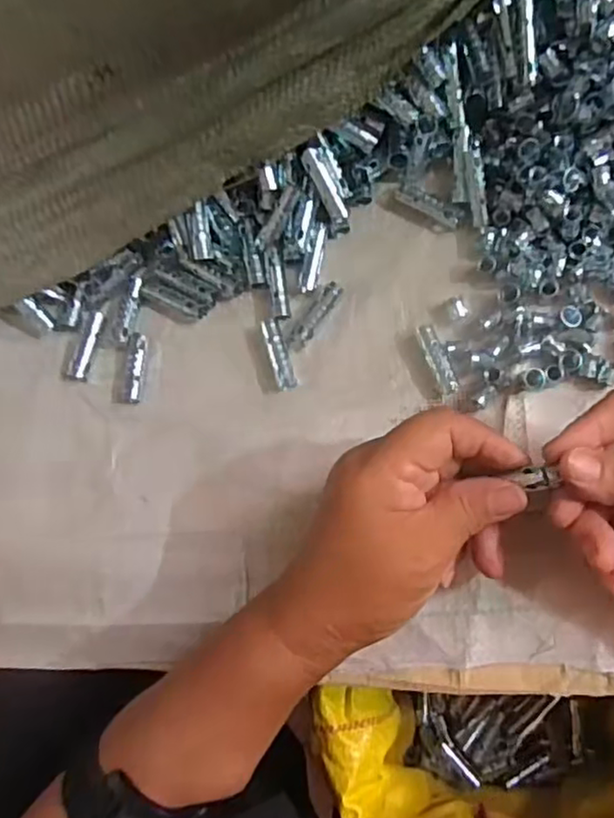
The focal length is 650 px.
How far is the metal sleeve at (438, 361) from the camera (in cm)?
34.3
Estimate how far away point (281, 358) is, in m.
0.351
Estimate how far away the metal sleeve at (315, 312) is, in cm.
35.4
